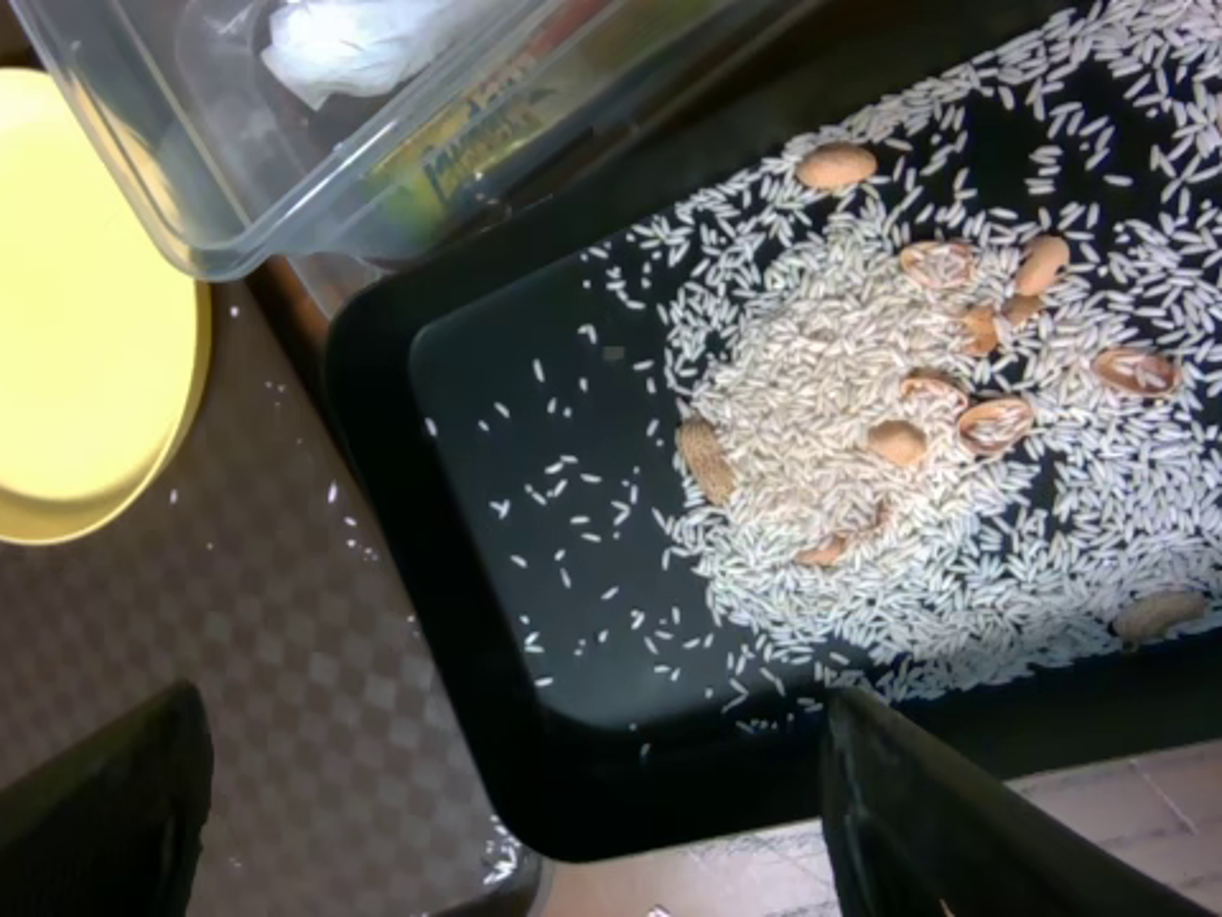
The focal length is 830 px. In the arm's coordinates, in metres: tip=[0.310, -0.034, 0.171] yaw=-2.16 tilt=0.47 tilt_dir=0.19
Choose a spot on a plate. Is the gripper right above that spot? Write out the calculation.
Plate: pixel (29, 317)
Going straight down, the gripper lands at: (694, 513)
Gap right in the picture ≈ -0.274 m
Gap up in the picture ≈ 0.066 m
Picture right, in the arm's axes = (cos(yaw), sin(yaw)) = (cos(-2.16), sin(-2.16)) = (-0.556, -0.831)
Picture up, in the arm's axes = (-sin(yaw), cos(yaw)) = (0.831, -0.556)
Move = gap right × picture right + gap up × picture up = -0.274 × (-0.556, -0.831) + 0.066 × (0.831, -0.556) = (0.207, 0.191) m
Target = tip + move = (0.310, -0.034) + (0.207, 0.191) = (0.517, 0.157) m
Length of the move = √(0.207² + 0.191²) = 0.282 m
Lined up (within 0.02 m)? 0.282 ≥ 0.02, so no
